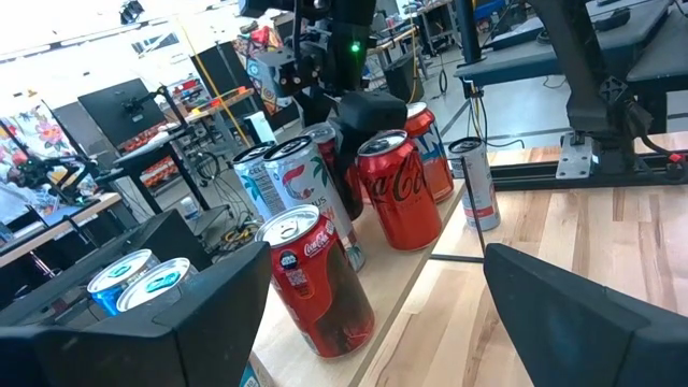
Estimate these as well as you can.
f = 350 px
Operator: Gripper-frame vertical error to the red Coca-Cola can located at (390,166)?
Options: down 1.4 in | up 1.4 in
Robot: down 1.4 in
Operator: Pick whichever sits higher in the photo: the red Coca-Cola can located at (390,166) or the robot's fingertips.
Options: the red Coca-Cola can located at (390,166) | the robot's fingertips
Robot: the red Coca-Cola can located at (390,166)
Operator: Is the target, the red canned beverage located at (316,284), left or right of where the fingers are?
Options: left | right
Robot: left
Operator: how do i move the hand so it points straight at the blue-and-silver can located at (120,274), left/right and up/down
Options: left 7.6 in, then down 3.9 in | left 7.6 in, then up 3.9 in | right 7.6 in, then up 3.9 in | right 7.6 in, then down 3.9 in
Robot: left 7.6 in, then down 3.9 in
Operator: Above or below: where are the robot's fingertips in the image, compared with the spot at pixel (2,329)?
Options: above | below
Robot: above
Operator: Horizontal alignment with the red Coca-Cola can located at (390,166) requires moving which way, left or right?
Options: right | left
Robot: right
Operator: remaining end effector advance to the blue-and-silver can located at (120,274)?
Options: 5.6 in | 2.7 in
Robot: 5.6 in
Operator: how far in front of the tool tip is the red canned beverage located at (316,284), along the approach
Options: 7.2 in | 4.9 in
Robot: 4.9 in
